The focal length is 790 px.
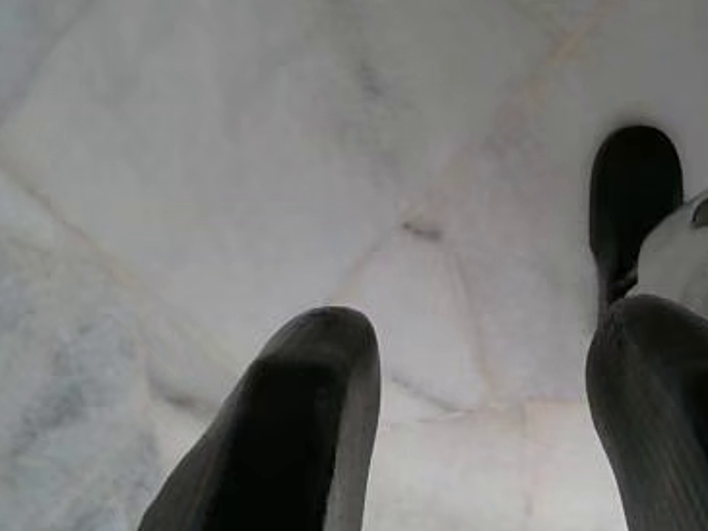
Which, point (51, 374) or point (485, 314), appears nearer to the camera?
point (485, 314)

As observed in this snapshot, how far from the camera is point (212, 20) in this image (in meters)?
0.65

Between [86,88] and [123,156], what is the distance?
0.06 m

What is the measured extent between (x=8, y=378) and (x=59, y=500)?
120 mm

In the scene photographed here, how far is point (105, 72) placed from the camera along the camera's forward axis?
26.60 inches

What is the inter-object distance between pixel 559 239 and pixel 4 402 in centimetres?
50.9

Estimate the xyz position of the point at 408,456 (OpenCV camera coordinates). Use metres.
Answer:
(0.047, 0.164, 0.674)

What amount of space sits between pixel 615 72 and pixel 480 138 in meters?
0.12

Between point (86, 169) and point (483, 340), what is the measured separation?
36.4cm

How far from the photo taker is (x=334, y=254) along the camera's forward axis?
661mm

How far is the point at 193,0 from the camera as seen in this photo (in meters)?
0.65

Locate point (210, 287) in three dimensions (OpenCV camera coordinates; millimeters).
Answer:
(-120, 19, 686)

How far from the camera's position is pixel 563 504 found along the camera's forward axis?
2.153 feet

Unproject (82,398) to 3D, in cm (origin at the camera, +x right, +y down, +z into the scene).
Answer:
(-23.9, 11.8, 72.2)

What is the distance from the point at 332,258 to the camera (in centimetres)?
66.2

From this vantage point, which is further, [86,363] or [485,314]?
[86,363]

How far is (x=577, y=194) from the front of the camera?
61.7cm

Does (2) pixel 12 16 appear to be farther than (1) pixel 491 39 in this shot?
Yes

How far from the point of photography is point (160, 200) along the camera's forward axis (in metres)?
0.68

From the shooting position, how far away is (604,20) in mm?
602

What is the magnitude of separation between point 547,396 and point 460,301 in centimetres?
10.8
